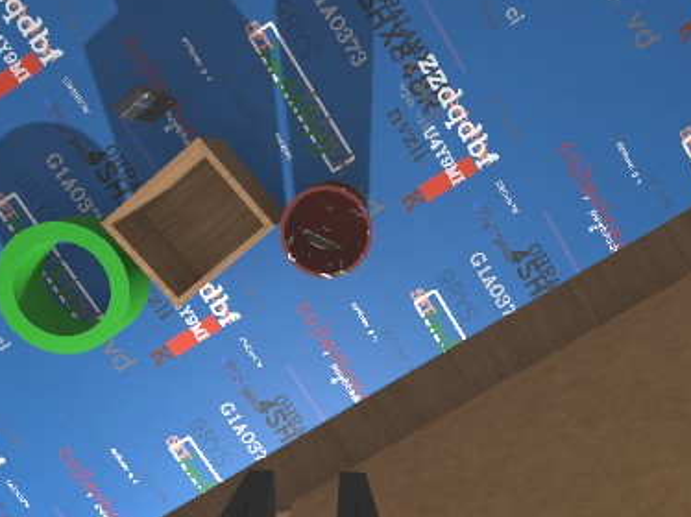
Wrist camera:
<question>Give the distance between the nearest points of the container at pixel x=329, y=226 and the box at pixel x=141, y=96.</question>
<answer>12 centimetres</answer>
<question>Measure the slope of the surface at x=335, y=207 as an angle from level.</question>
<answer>0 deg</answer>
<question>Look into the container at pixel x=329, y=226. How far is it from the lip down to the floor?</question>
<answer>10 centimetres</answer>
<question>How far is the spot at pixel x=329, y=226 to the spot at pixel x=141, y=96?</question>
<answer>17 centimetres</answer>
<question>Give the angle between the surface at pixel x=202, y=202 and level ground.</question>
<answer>0 deg</answer>
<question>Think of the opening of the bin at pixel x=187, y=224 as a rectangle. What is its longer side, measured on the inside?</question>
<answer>8 centimetres</answer>
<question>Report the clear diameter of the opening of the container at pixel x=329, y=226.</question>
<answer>6 centimetres</answer>
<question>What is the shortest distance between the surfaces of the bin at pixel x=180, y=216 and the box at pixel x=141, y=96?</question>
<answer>4 centimetres</answer>
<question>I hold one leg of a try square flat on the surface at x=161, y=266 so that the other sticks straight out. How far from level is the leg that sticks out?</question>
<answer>1 deg</answer>
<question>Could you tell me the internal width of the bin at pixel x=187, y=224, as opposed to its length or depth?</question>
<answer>7 centimetres</answer>
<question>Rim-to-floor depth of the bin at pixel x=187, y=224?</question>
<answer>7 centimetres</answer>
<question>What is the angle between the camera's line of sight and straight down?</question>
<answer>10 deg</answer>
